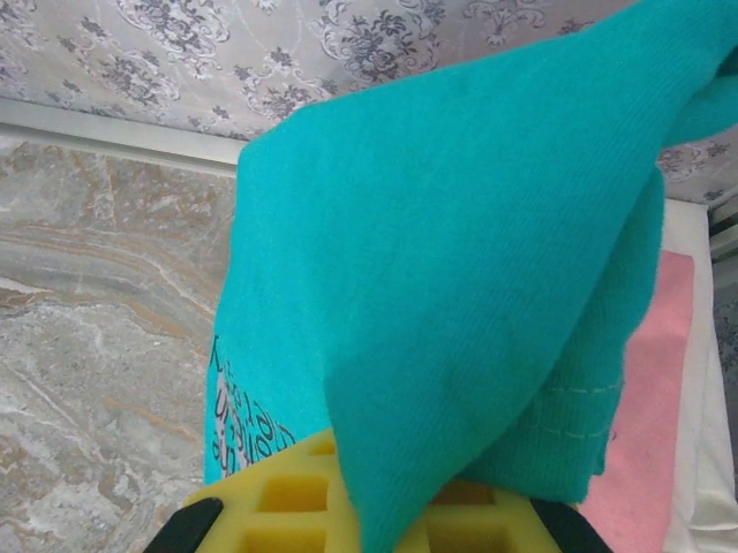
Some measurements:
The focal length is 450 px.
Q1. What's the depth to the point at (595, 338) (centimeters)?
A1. 6.0

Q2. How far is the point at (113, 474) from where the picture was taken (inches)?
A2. 10.6

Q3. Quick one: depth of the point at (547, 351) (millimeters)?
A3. 57

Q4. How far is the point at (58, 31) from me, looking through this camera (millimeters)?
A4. 274

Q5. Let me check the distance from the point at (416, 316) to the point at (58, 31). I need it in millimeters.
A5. 329

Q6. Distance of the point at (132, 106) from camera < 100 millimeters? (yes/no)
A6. no

